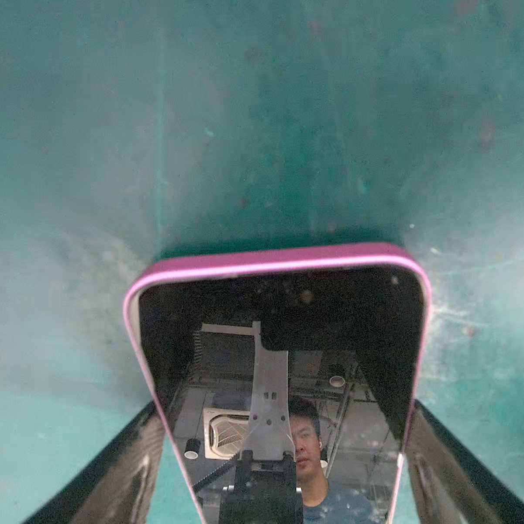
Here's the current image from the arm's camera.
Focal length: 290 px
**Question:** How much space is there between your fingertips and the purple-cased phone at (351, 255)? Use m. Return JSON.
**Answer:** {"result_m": 0.061}

